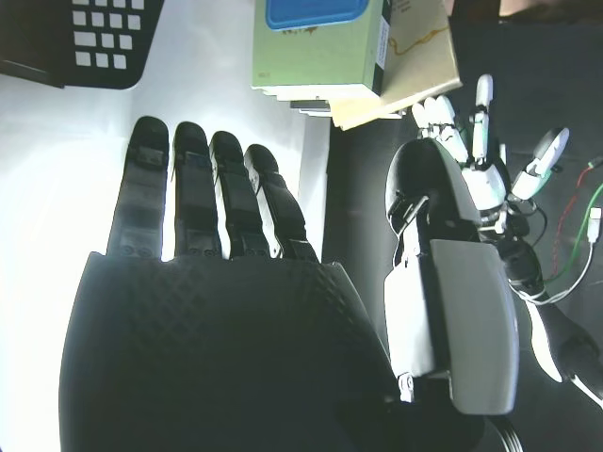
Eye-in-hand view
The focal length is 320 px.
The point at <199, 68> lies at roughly 0.518 m from the camera.
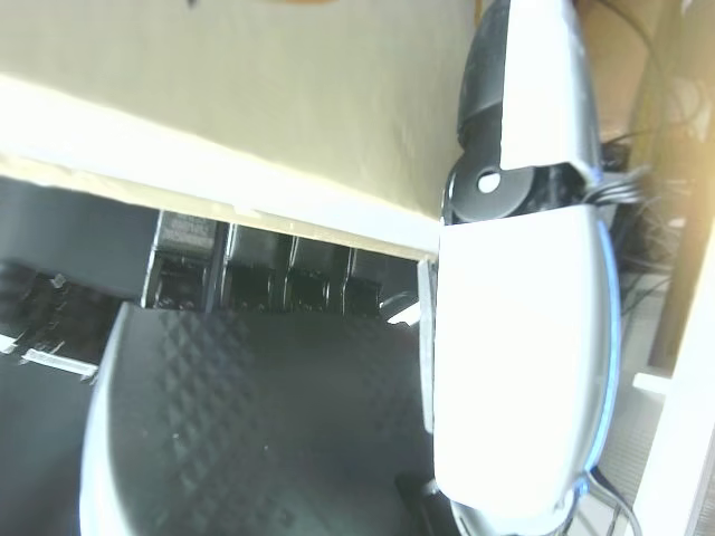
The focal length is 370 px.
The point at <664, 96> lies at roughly 0.587 m from the camera.
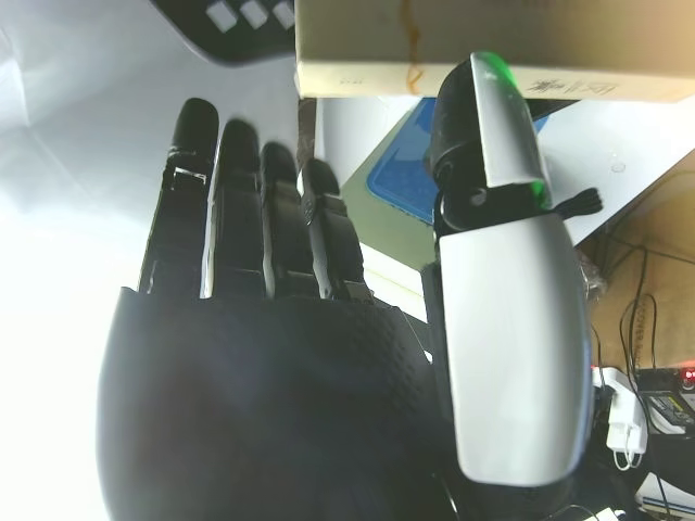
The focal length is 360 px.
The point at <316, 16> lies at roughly 0.199 m from the camera.
